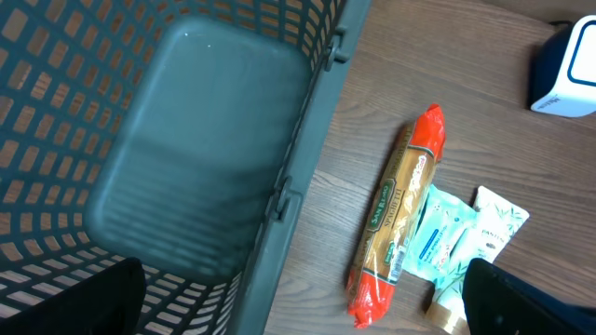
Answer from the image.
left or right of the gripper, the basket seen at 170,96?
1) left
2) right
1
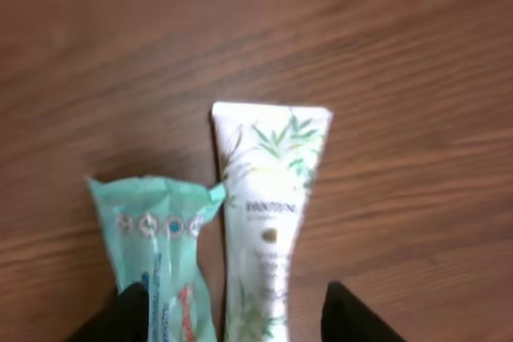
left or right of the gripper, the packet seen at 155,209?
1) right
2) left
2
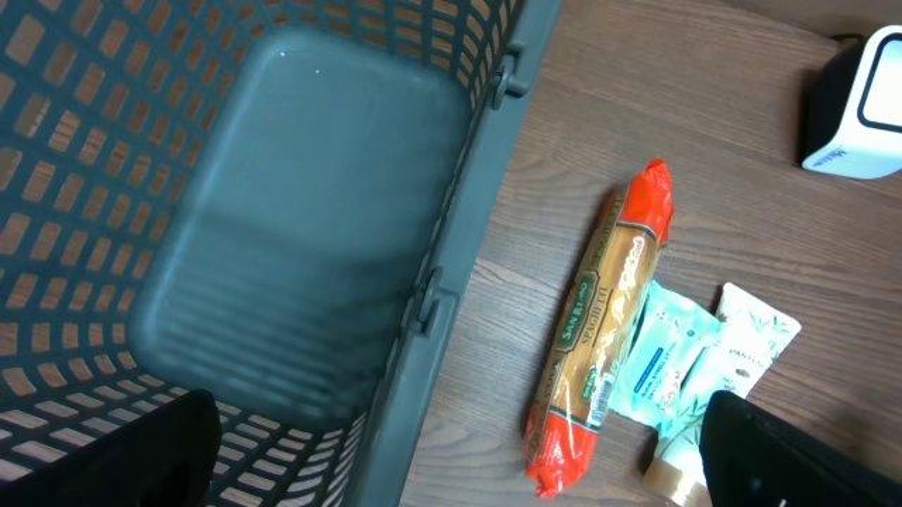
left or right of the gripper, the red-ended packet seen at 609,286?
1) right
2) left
1
